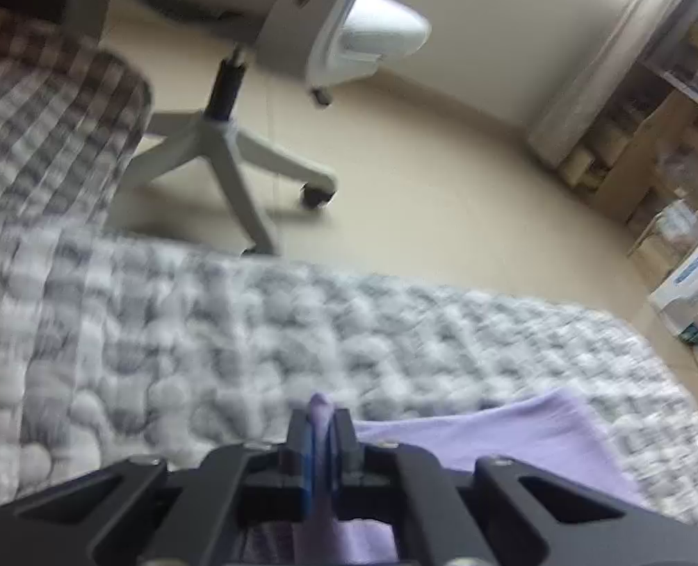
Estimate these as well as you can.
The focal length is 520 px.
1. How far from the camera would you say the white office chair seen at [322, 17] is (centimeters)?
Approx. 53.5 cm.
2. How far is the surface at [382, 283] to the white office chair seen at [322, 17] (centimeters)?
Approx. 37.8 cm.
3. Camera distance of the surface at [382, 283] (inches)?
Approx. 12.3 in.
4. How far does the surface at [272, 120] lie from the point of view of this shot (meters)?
Approx. 1.424 m.
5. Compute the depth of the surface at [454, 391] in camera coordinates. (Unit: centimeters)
Approx. 25.5 cm.
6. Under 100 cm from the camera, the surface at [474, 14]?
No.
